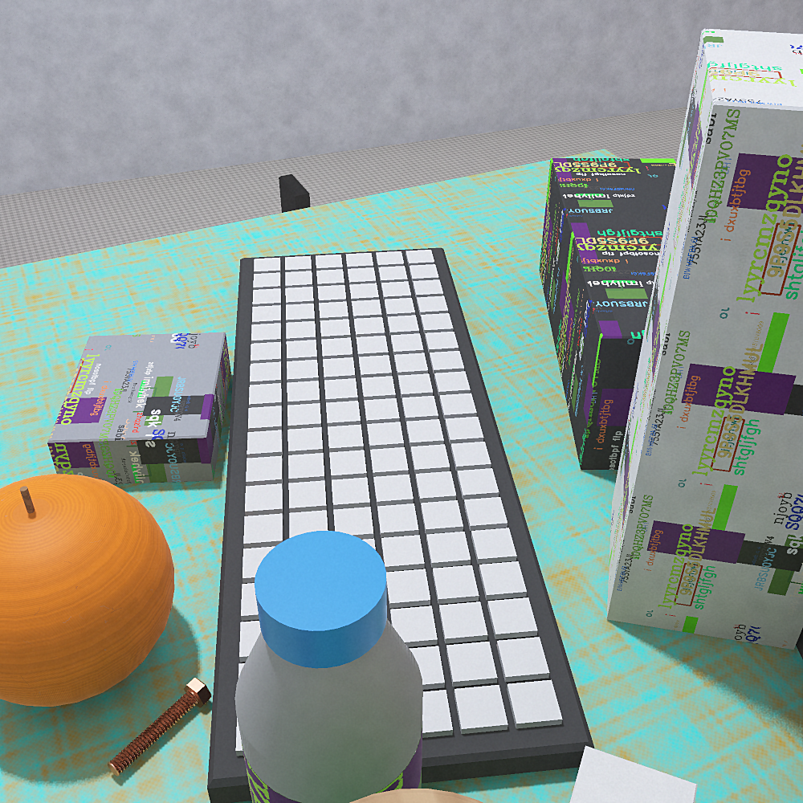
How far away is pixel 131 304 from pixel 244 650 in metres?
0.291

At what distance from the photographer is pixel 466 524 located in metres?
0.395

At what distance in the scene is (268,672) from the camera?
21.6 cm

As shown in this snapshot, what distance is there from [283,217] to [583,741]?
0.448m

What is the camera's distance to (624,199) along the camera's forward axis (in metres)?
0.504

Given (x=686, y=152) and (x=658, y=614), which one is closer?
(x=686, y=152)

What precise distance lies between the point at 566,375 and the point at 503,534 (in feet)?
0.423

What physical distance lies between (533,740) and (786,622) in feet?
0.370

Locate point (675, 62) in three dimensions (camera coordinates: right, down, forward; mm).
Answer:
(873, -1080, 2936)

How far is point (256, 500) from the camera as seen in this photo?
15.83 inches

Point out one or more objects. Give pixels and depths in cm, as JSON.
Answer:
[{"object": "box", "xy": [144, 409], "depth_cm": 43.6}]

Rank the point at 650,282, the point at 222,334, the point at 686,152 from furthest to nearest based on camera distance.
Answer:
the point at 222,334, the point at 650,282, the point at 686,152

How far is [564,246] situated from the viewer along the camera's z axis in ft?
1.630

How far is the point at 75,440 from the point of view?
1.372 feet

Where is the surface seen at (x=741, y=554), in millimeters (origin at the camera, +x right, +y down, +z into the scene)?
(124, 56, 335)

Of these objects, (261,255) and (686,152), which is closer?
(686,152)

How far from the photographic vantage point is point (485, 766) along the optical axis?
312 mm

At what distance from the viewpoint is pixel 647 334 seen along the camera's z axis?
0.352 m
